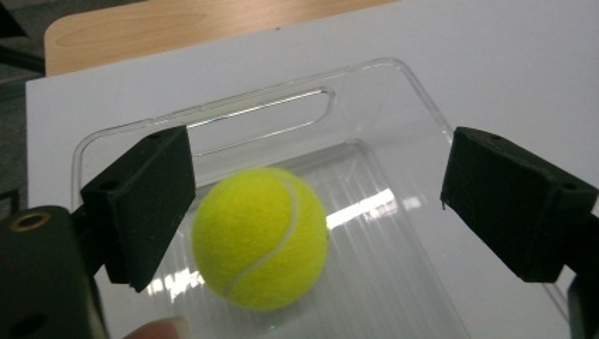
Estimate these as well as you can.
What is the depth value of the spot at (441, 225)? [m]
It's about 0.193m away.

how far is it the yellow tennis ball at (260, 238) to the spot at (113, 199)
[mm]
It's about 66mm.

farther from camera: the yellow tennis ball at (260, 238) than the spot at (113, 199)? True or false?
true

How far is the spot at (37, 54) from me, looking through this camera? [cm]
Depth: 111.0cm.

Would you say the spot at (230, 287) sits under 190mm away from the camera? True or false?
true

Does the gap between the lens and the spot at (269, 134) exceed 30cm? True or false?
false

